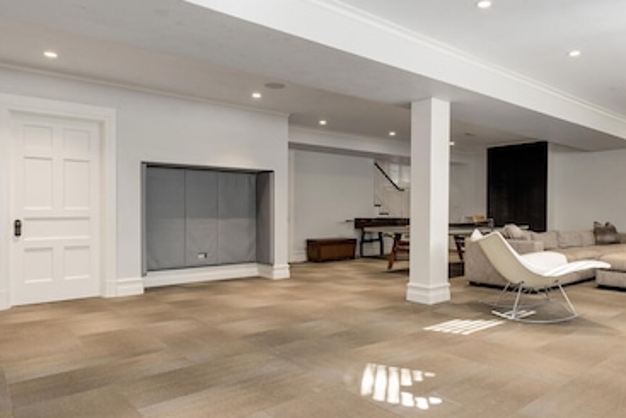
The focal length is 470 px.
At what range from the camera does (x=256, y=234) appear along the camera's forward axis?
8.33 metres

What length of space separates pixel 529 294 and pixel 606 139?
13.5 feet

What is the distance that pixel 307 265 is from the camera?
9547 millimetres

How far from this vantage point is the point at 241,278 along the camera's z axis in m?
7.89

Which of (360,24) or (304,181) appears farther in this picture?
(304,181)

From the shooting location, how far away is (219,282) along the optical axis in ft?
25.0

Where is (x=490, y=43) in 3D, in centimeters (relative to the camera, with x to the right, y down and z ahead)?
(181, -168, 450)

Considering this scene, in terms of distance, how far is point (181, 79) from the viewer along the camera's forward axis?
20.1 feet

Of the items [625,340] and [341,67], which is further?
[341,67]

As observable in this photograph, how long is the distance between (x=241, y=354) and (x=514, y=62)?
4.17 metres

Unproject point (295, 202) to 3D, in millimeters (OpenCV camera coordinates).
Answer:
(-277, -141, 10311)

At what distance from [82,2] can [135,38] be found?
61cm

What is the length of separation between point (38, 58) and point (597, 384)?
6103mm

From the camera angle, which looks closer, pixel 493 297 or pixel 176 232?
pixel 493 297

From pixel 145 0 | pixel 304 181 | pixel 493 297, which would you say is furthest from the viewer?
pixel 304 181

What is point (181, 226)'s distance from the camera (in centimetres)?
771

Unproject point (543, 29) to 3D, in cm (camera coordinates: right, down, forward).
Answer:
(215, -167, 405)

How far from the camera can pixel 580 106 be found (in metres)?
6.58

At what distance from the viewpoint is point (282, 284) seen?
721 centimetres

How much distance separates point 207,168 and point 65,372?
4.47 m

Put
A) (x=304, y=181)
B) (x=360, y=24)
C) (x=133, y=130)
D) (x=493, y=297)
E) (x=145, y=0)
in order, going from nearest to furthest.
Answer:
(x=145, y=0) → (x=360, y=24) → (x=493, y=297) → (x=133, y=130) → (x=304, y=181)

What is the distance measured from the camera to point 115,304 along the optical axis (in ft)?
19.4

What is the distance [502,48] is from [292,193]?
6.25 m
